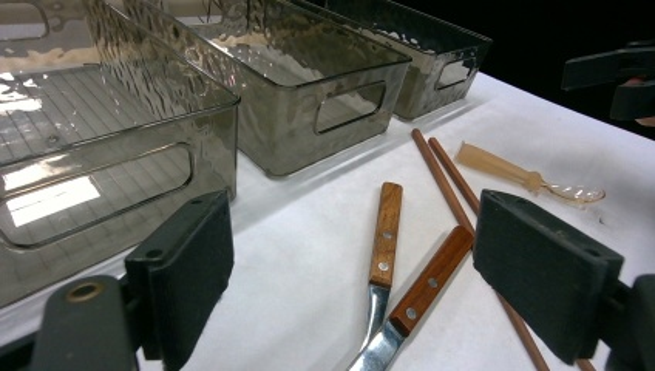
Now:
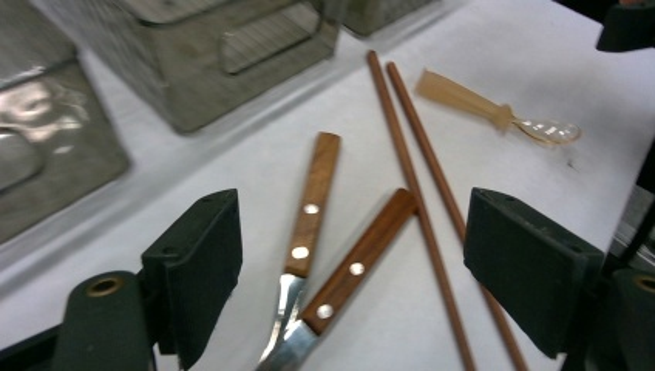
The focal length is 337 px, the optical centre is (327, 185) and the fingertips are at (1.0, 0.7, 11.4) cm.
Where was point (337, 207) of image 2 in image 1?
[405, 240]
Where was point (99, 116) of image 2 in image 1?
[234, 150]
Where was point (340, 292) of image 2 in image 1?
[422, 300]
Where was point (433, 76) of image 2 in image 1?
[471, 148]
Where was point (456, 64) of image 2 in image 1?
[486, 143]
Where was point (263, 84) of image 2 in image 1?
[336, 146]
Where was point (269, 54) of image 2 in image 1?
[346, 122]
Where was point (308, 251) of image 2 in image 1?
[389, 266]
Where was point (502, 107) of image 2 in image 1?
[533, 173]
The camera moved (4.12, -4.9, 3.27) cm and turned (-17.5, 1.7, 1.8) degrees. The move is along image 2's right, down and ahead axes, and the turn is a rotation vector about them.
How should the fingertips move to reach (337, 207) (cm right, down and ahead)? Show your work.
In image 1: (405, 240)
Lens distortion: small
Corrected for the turn = (405, 240) rotated by (17.5, -1.7, -1.8) degrees = (394, 134)
Parallax in y = 134 - 207 = -73 px
Pixels from centre = 134 - 185 = -51 px
Depth = (focal length * move down - pixels from centre * move ahead) / parallax = (337 * (-4.9) - (-51) * 3.27) / (-73) = (-1651.3 - (-166.77)) / (-73) = -1484.53 / (-73) = 20.3 cm
Right of the camera = (x - centre x) * depth / focal length = (337 - 327) * 20.3 / 337 = 0.6 cm
Down from the camera = (y - centre y) * depth / focal length = (207 - 185) * 20.3 / 337 = 1.3 cm
Offset = (right, down, depth) - fingertips = (0.6, 1.3, 20.3) - (1.0, 0.7, 11.4) = (-0.4, 0.6, 8.9) cm
Is that point where the fingertips would close? no
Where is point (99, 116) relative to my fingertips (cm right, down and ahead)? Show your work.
In image 1: (234, 150)
Lens distortion: small
Corrected for the turn = (234, 150) rotated by (17.5, -1.7, -1.8) degrees = (212, 42)
Parallax in x = 212 - 99 = 113 px
Pixels from centre = 212 - 327 = -115 px
Depth = (focal length * move right - pixels from centre * move ahead) / parallax = (337 * 4.12 - (-115) * 3.27) / 113 = (1388.44 - (-376.05)) / 113 = 1764.49 / 113 = 15.6 cm
Right of the camera ≈ -10.7 cm
Down from the camera ≈ -3.3 cm
Offset = (right, down, depth) - fingertips = (-10.7, -3.3, 15.6) - (1.0, 0.7, 11.4) = (-11.7, -4.0, 4.2) cm
Is that point where the fingertips would close? no
